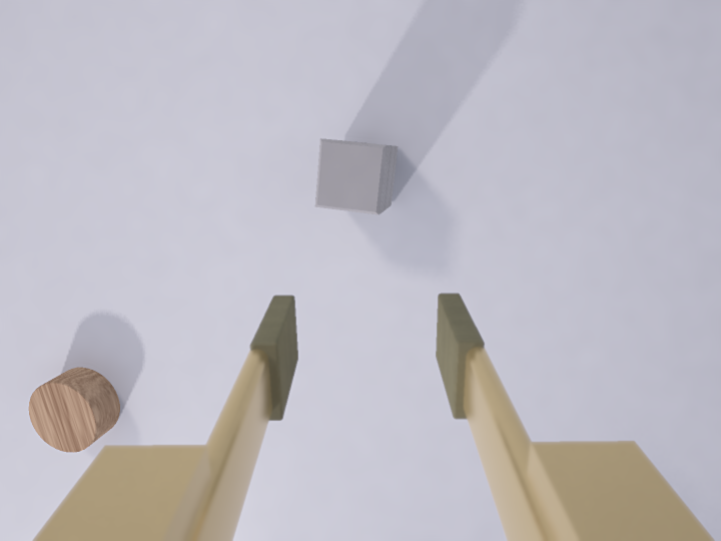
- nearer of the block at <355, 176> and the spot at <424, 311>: The block at <355, 176>.
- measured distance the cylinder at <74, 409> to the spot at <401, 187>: 0.227 metres.
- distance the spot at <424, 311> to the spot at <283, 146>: 0.111 metres.
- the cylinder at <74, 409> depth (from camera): 0.293 metres.
